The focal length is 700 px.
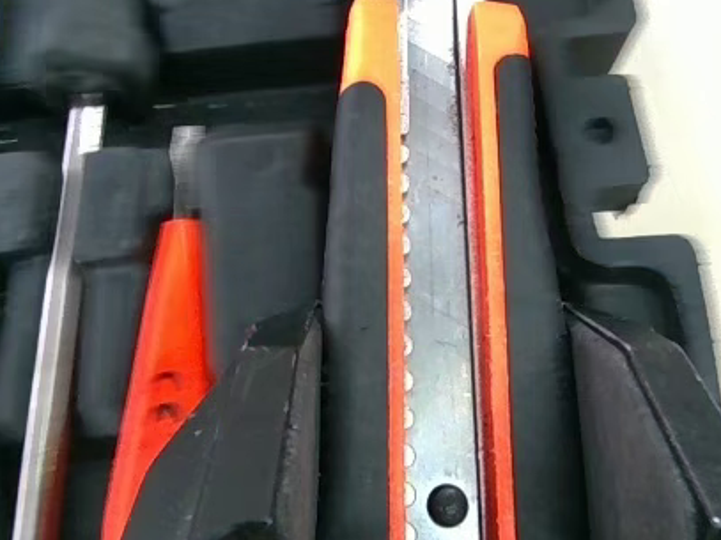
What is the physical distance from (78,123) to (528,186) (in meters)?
0.083

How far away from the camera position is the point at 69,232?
0.117m

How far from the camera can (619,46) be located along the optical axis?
0.114 m

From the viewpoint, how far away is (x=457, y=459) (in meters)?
0.086

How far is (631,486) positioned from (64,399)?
0.084m

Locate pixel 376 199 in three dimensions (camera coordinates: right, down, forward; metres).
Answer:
(0.002, -0.010, 0.095)

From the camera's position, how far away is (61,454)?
10.8 centimetres

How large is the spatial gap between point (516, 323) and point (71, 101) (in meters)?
0.093

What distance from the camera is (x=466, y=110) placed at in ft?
0.336

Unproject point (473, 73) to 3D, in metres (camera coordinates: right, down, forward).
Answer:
(0.016, -0.029, 0.101)

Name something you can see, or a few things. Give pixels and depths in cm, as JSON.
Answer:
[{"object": "orange tester pen", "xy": [165, 378], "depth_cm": 10.6}]

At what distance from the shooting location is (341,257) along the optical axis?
9.2 centimetres

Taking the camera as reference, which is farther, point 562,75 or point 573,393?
point 562,75

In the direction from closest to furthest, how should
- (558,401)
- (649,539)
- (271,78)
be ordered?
(649,539)
(558,401)
(271,78)

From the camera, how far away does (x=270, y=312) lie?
0.348 ft

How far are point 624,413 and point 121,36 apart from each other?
0.106m

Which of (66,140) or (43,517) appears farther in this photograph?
(66,140)

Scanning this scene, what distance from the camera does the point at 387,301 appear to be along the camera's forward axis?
8.9cm
